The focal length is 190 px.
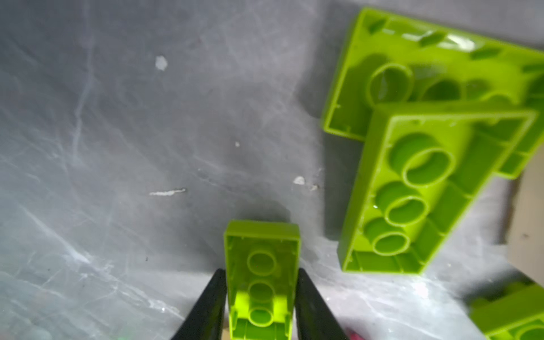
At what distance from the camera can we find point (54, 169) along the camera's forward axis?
91mm

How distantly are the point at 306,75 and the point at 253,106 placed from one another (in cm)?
2.2

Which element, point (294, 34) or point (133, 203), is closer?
point (294, 34)

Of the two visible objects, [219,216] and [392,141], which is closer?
[392,141]

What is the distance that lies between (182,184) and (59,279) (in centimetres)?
11.0

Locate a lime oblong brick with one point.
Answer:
(261, 244)

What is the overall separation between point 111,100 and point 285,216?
8.7 centimetres

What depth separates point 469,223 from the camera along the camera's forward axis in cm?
8.0

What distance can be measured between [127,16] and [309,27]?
0.065 metres

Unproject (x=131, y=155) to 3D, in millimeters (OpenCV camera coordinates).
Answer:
(-59, -7, 85)

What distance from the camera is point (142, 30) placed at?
6.9cm

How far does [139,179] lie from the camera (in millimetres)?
89

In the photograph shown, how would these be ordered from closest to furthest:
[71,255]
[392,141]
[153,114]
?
[392,141], [153,114], [71,255]

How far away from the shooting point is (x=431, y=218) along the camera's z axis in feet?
0.220

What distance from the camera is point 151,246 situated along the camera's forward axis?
0.333 feet

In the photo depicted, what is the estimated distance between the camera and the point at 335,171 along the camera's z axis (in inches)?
3.11

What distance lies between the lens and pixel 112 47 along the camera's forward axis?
0.235 feet

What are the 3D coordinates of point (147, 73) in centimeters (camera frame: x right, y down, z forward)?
(-4.4, -3.6, 7.3)
